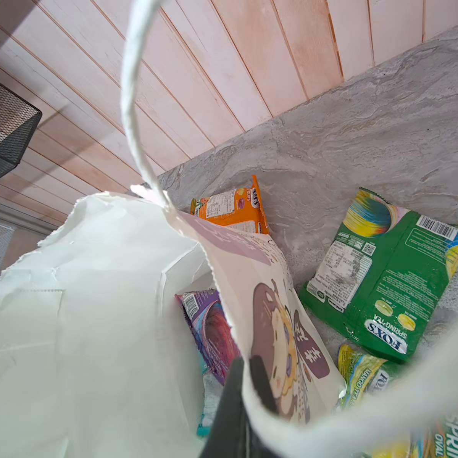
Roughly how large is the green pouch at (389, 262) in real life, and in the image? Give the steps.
Actual size ≈ 15.8 cm
Endpoints: (347, 337), (418, 213)
Size in the image = √((418 − 347)² + (337 − 213)²) = 143 px
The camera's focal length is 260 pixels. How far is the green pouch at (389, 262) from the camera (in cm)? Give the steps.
Depth = focal length × actual size / size in the image = 260 × 15.8 / 143 = 28.7 cm
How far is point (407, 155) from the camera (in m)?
0.352
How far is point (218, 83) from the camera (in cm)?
45.8
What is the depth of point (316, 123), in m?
0.453
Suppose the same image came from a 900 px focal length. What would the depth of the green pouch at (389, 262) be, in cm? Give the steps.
Depth = focal length × actual size / size in the image = 900 × 15.8 / 143 = 99.4 cm
